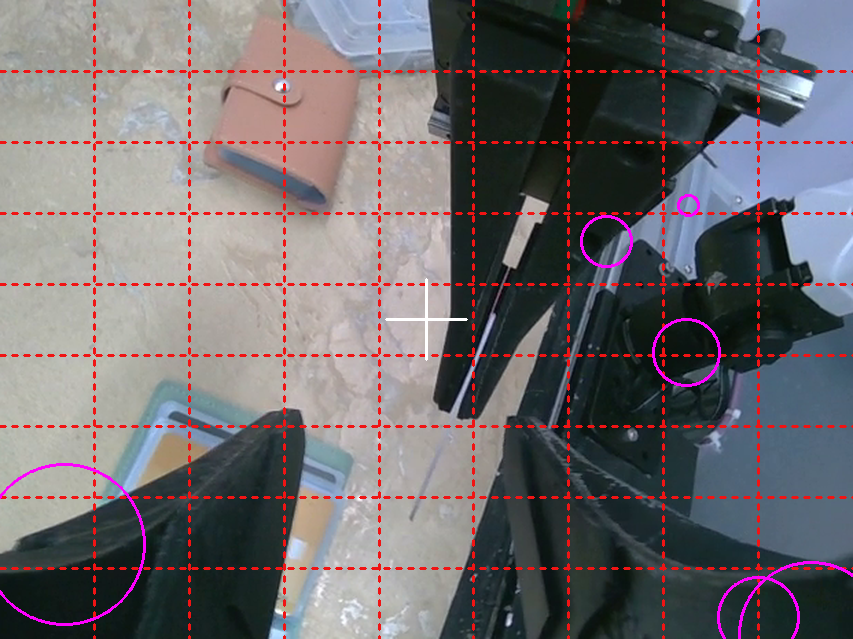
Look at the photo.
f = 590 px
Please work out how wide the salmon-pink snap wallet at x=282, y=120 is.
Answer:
7.6 cm
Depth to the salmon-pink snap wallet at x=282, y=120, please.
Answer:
33.8 cm
